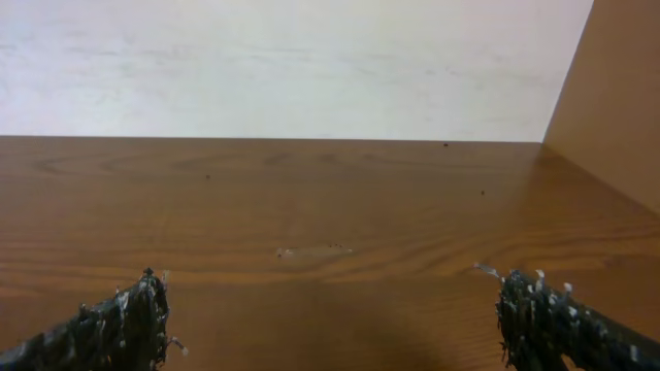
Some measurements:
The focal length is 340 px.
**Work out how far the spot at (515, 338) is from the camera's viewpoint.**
8.3 cm

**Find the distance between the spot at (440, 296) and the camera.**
31.9 cm

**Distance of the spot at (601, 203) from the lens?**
49.6 cm

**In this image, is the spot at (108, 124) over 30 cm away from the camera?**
yep

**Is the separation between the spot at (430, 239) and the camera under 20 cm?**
nope

